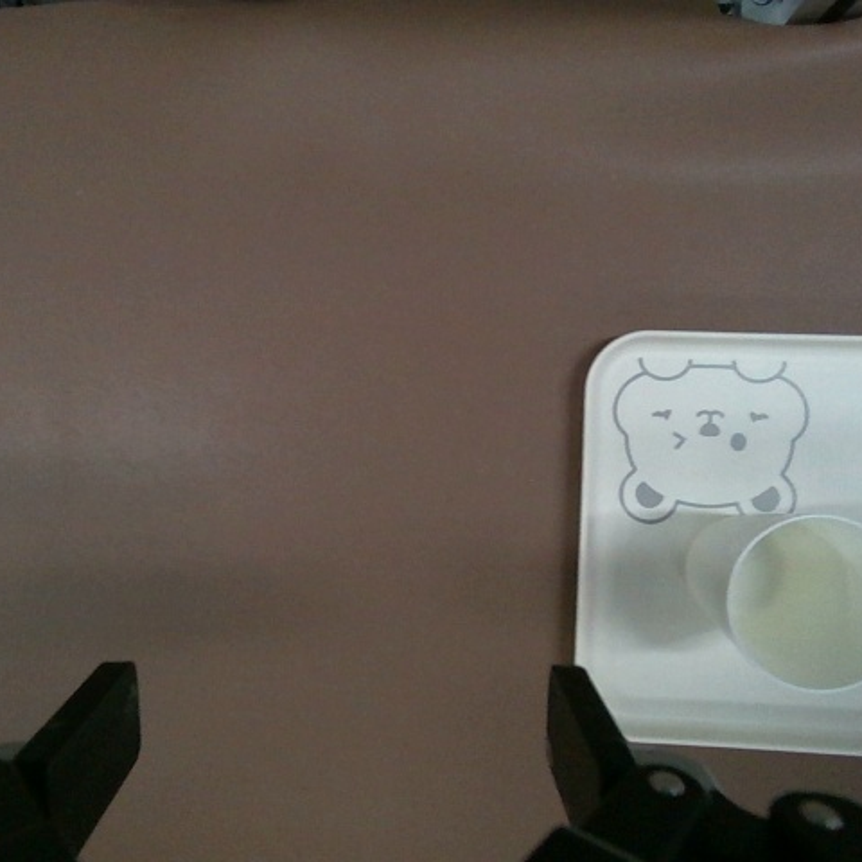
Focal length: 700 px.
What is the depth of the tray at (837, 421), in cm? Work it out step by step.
Actual size ≈ 22.4 cm
Edge pixels: (764, 747), (773, 334)
Apparent size = √((773 - 764)² + (747 - 334)²) = 413 px
Distance = focal length × actual size / apparent size = 700 × 22.4 / 413 = 38.0 cm
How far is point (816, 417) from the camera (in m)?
0.372
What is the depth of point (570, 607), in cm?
38.5
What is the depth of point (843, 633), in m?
0.352
